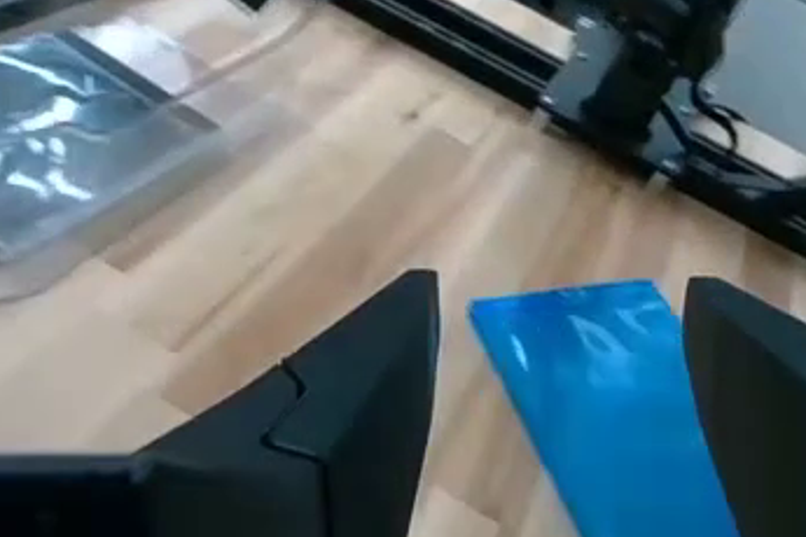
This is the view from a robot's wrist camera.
Operator: Distance the end effector must still advance to come level with the blue case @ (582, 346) (m)?
Robot: 0.284 m.
Operator: What left-right shift would put the TCP in line with the blue case (m)?
Robot: 0.033 m to the right.
